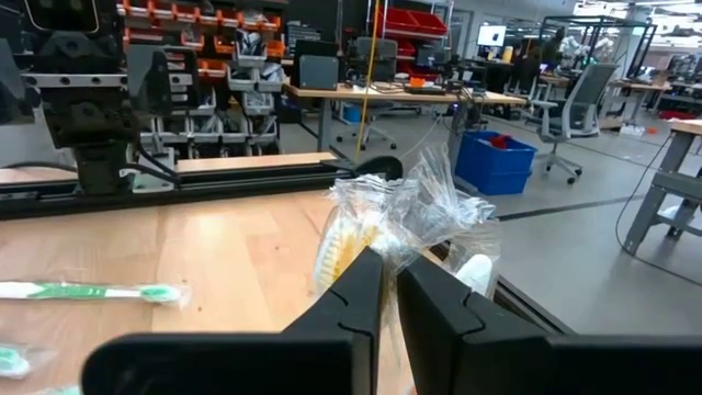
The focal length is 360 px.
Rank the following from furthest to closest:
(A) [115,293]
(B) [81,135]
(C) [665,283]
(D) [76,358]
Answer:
(C) [665,283] > (B) [81,135] > (A) [115,293] > (D) [76,358]

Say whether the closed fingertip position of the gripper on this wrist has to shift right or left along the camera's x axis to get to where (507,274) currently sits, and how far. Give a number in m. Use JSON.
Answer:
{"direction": "right", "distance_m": 0.801}

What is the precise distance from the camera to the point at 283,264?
379mm

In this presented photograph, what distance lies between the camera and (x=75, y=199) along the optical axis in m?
0.429

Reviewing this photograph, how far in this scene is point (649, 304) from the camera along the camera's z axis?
1.720 meters

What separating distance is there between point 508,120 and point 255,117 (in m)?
2.784

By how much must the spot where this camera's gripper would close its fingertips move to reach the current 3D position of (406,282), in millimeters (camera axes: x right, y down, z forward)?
(3, 2, -21)

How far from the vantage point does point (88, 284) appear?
31.8cm

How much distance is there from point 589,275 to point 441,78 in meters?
1.834

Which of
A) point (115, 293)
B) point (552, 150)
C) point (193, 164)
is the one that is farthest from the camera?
point (552, 150)

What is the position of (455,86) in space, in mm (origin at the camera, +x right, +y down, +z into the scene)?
(787, -865, 2709)

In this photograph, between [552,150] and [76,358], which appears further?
[552,150]

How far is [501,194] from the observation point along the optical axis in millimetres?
2896

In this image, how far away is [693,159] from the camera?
6.967 feet

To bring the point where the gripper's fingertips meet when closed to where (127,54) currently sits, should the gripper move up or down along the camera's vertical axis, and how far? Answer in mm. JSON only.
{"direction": "up", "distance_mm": 130}

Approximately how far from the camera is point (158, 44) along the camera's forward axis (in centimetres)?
31.2

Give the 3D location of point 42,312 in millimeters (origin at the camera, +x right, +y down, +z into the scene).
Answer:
(-256, 93, 288)

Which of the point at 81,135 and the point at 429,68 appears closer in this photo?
the point at 81,135

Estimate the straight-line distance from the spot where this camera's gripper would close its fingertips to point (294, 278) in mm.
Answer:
268

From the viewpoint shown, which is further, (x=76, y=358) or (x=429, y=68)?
(x=429, y=68)

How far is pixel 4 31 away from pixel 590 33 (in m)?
6.223

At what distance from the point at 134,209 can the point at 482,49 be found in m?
5.380

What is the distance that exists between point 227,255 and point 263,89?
180.3 centimetres

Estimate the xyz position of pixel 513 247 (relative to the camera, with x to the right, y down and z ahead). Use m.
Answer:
(0.971, 0.295, 2.129)

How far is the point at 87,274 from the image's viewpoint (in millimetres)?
334

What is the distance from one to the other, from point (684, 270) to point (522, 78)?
10.536 ft

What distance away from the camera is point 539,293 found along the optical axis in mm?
1724
